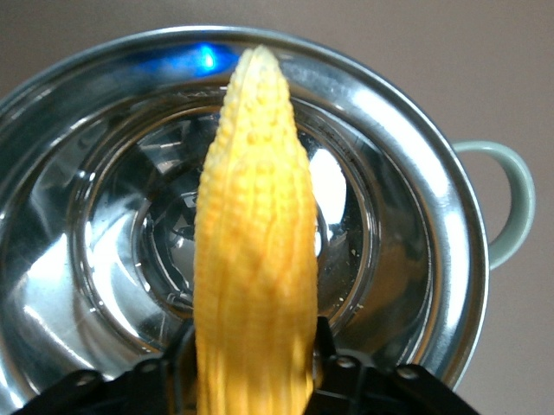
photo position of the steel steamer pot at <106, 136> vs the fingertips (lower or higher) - higher
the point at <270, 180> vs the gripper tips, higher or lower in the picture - higher
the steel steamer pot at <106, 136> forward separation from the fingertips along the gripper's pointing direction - 1.3 cm
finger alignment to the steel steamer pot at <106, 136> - 7.4 cm to the left, 9.5 cm up
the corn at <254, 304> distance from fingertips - 4.9 cm
